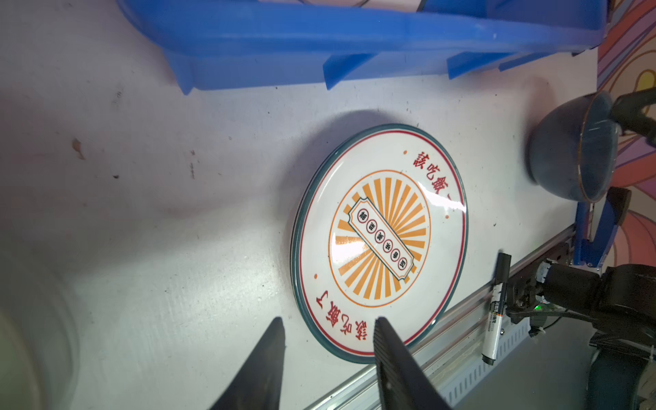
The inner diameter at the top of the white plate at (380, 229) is 190 mm.
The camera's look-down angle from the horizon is 63 degrees.
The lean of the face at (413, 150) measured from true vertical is 58 degrees.
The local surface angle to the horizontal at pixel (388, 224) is 0 degrees.
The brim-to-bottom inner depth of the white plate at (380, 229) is 19 mm.
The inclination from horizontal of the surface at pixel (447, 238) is 30 degrees.
